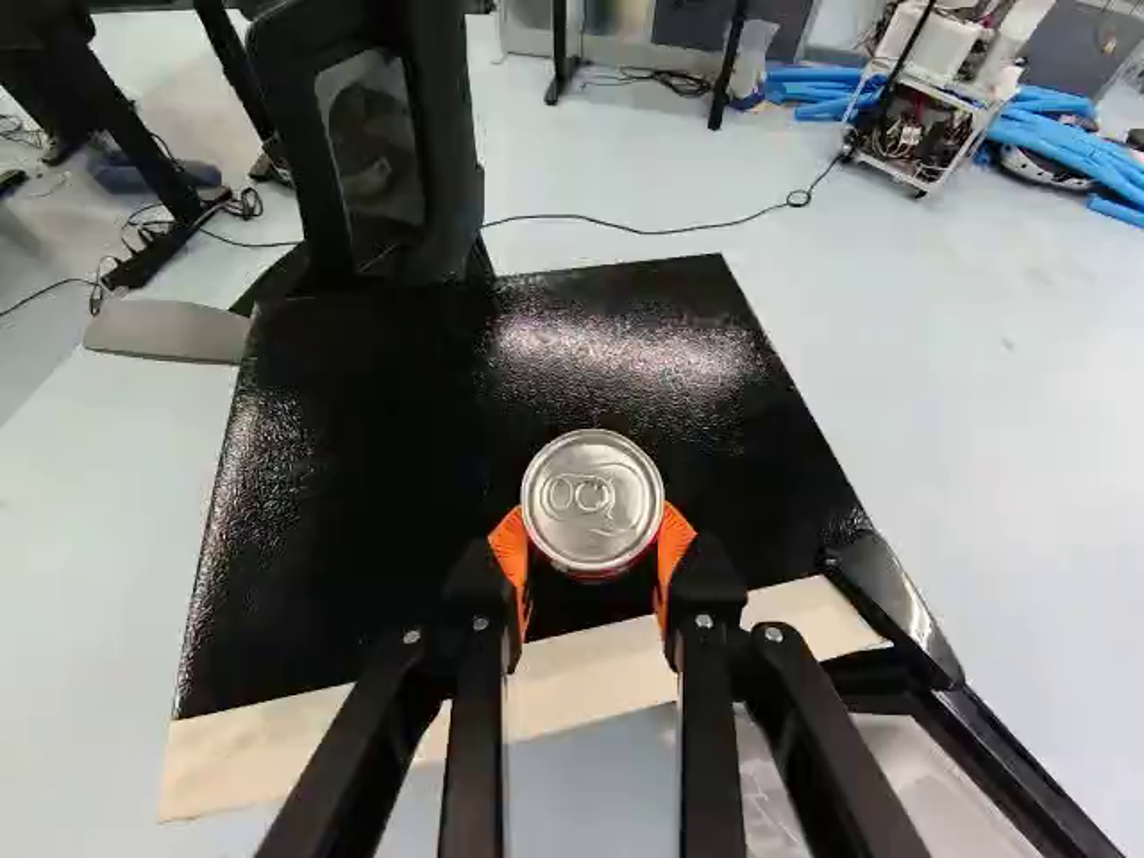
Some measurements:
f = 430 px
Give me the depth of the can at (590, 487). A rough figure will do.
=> Its depth is about 17 cm.
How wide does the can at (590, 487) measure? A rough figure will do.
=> Looks like 6 cm.
